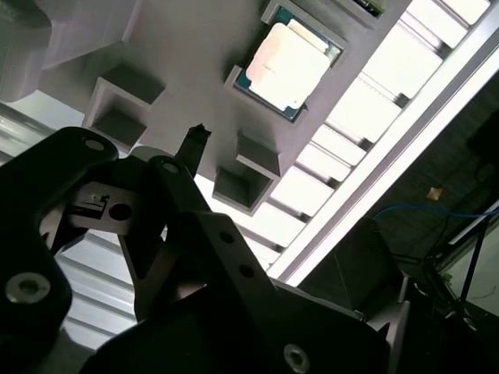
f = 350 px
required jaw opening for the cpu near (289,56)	43 mm
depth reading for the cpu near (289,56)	216 mm
